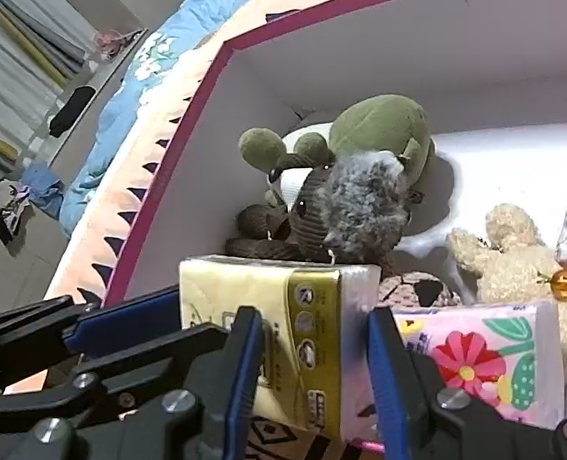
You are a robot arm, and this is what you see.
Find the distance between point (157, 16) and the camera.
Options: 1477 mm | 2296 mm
2296 mm
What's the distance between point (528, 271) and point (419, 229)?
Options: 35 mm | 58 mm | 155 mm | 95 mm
95 mm
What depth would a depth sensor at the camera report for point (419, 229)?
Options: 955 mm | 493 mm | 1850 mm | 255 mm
255 mm
